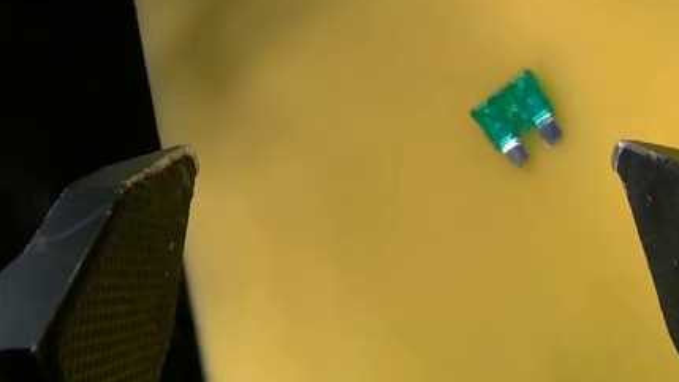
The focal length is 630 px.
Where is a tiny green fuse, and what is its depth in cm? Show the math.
Position in the image: (519, 108)
Endpoints: (491, 142), (549, 101)
Apparent span = √((549 − 491)² + (142 − 101)²) = 71 px
Real span ≈ 1.7 cm
Depth = focal length × real span ÷ apparent span = 630 × 1.7 ÷ 71 = 15.1 cm
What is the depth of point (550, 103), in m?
0.149
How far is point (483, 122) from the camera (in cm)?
15.7
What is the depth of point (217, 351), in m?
0.207
